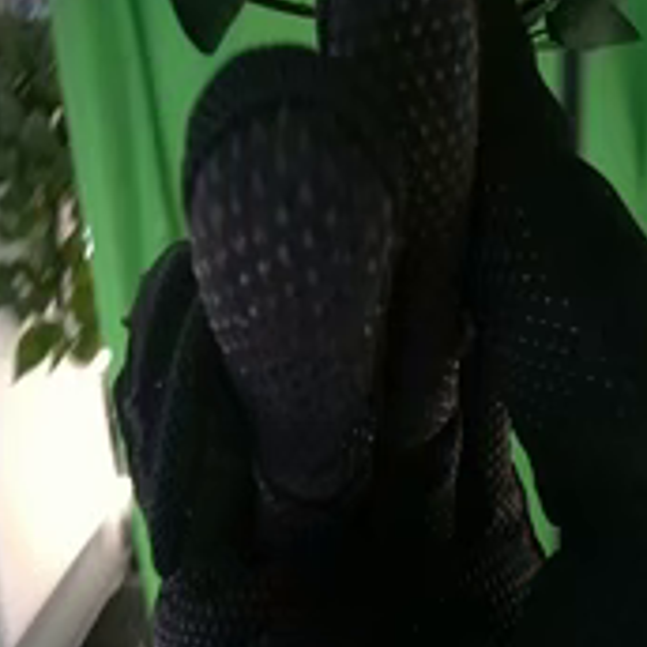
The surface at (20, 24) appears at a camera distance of 253 cm.
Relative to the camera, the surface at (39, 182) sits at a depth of 267 cm.
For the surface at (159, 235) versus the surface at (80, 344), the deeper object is the surface at (80, 344).
